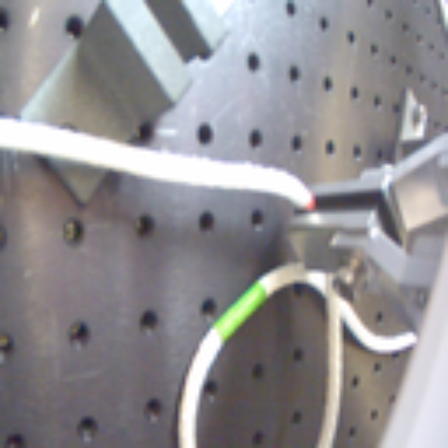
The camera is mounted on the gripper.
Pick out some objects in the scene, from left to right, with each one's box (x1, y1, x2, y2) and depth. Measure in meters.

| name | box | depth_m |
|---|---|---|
| small metal bracket | [21, 0, 224, 203] | 0.097 |
| gray metal block | [21, 46, 133, 203] | 0.100 |
| gray metal block | [80, 0, 189, 119] | 0.089 |
| gray metal block | [147, 0, 224, 60] | 0.098 |
| small metal bracket | [396, 88, 427, 161] | 0.224 |

